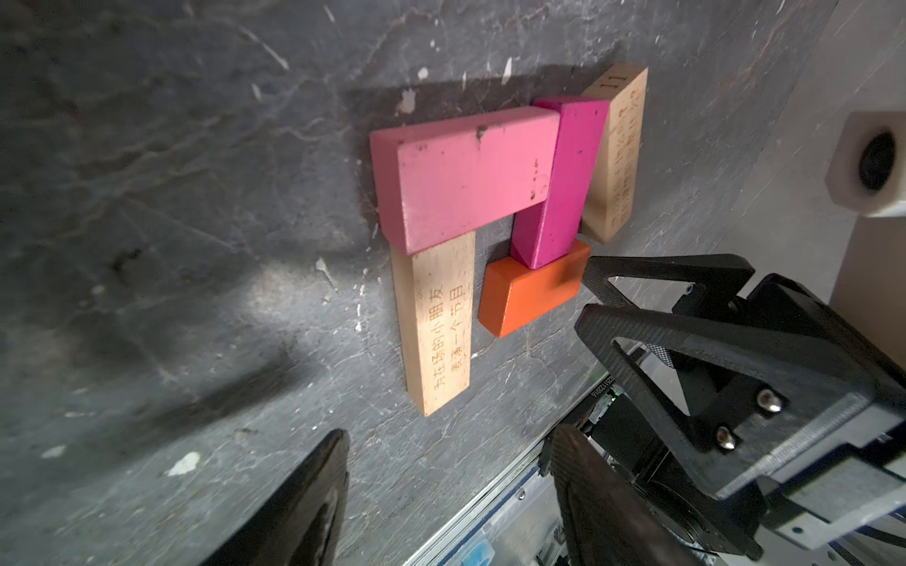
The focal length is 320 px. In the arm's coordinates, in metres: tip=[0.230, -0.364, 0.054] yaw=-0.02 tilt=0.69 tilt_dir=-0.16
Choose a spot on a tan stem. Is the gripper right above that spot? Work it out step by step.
Tan stem: pixel (437, 323)
Spot straight below the gripper: (384, 363)
Offset right in the image ≈ 0.015 m
Offset up in the image ≈ 0.021 m
Image right, in the arm's axes = (cos(yaw), sin(yaw)) = (cos(-0.02), sin(-0.02)) = (1.000, -0.020)
Image up, in the arm's axes = (-sin(yaw), cos(yaw)) = (0.020, 1.000)
Move = offset right × image right + offset up × image up = 0.015 × (1.000, -0.020) + 0.021 × (0.020, 1.000) = (0.015, 0.021) m
New position = tip + move = (0.230, -0.364) + (0.015, 0.021) = (0.245, -0.343) m
Length of the move = √(0.015² + 0.021²) = 0.026 m
Lined up (within 0.02 m)? 0.026 ≥ 0.02, so no
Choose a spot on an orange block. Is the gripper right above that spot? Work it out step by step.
Orange block: pixel (530, 289)
Spot straight below the gripper: (384, 363)
Offset right in the image ≈ 0.063 m
Offset up in the image ≈ 0.014 m
Image right, in the arm's axes = (cos(yaw), sin(yaw)) = (cos(-0.02), sin(-0.02)) = (1.000, -0.020)
Image up, in the arm's axes = (-sin(yaw), cos(yaw)) = (0.020, 1.000)
Move = offset right × image right + offset up × image up = 0.063 × (1.000, -0.020) + 0.014 × (0.020, 1.000) = (0.063, 0.013) m
New position = tip + move = (0.230, -0.364) + (0.063, 0.013) = (0.293, -0.351) m
Length of the move = √(0.063² + 0.013²) = 0.064 m
Lined up (within 0.02 m)? 0.064 ≥ 0.02, so no
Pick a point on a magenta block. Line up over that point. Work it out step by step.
Magenta block: pixel (558, 180)
Spot straight below the gripper: (384, 363)
Offset right in the image ≈ 0.069 m
Offset up in the image ≈ 0.057 m
Image right, in the arm's axes = (cos(yaw), sin(yaw)) = (cos(-0.02), sin(-0.02)) = (1.000, -0.020)
Image up, in the arm's axes = (-sin(yaw), cos(yaw)) = (0.020, 1.000)
Move = offset right × image right + offset up × image up = 0.069 × (1.000, -0.020) + 0.057 × (0.020, 1.000) = (0.070, 0.056) m
New position = tip + move = (0.230, -0.364) + (0.070, 0.056) = (0.300, -0.308) m
Length of the move = √(0.070² + 0.056²) = 0.090 m
Lined up to begin with (within 0.02 m)? 0.090 ≥ 0.02, so no
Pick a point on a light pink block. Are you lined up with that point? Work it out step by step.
Light pink block: pixel (466, 171)
Spot straight below the gripper: (384, 363)
Offset right in the image ≈ 0.025 m
Offset up in the image ≈ 0.069 m
Image right, in the arm's axes = (cos(yaw), sin(yaw)) = (cos(-0.02), sin(-0.02)) = (1.000, -0.020)
Image up, in the arm's axes = (-sin(yaw), cos(yaw)) = (0.020, 1.000)
Move = offset right × image right + offset up × image up = 0.025 × (1.000, -0.020) + 0.069 × (0.020, 1.000) = (0.026, 0.069) m
New position = tip + move = (0.230, -0.364) + (0.026, 0.069) = (0.256, -0.295) m
Length of the move = √(0.026² + 0.069²) = 0.074 m
Lined up (within 0.02 m)? 0.074 ≥ 0.02, so no
